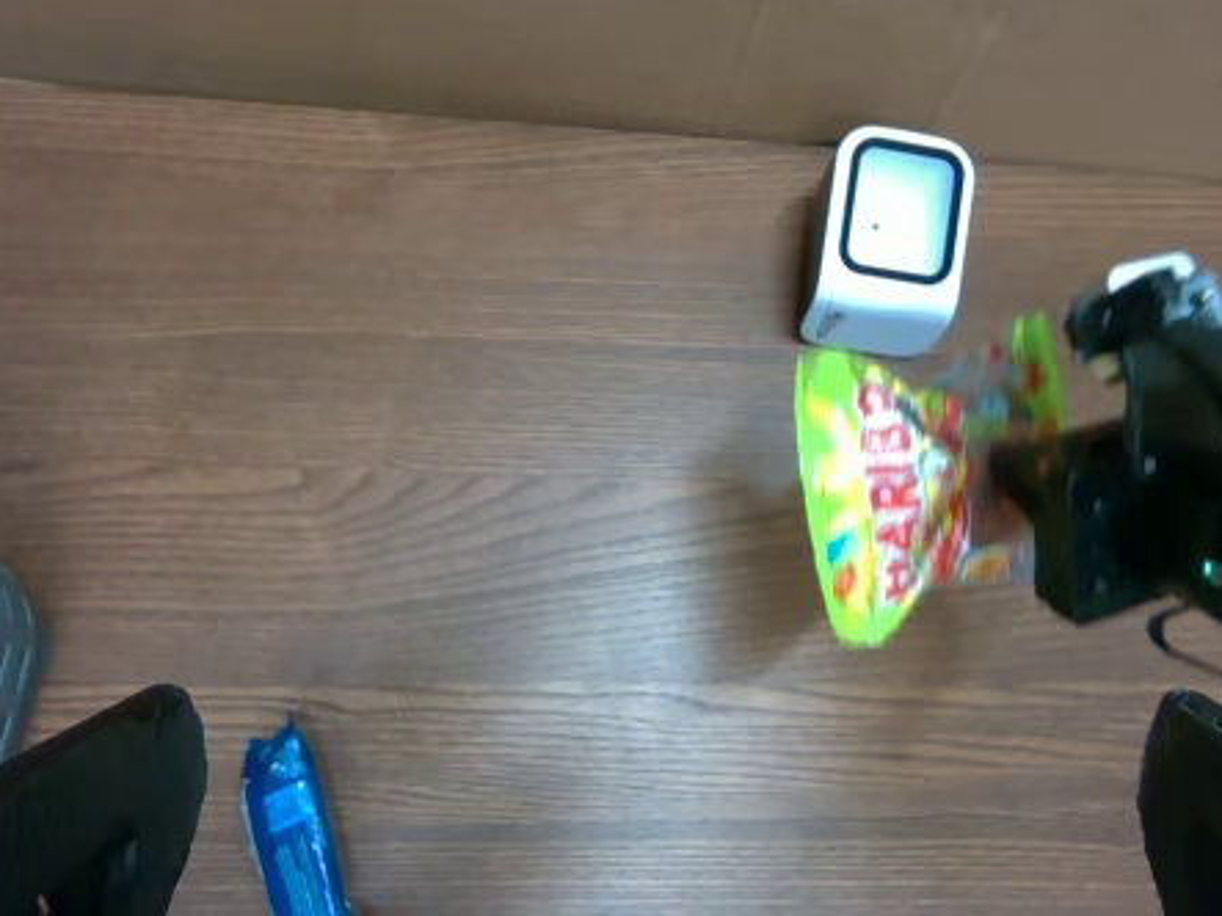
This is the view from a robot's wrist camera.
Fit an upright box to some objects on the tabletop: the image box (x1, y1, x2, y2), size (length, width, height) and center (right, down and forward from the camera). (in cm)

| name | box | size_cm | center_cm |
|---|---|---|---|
| white cube | [800, 127, 976, 356] | [11.4, 9.3, 8.9] | [16.9, -13.1, 56.1] |

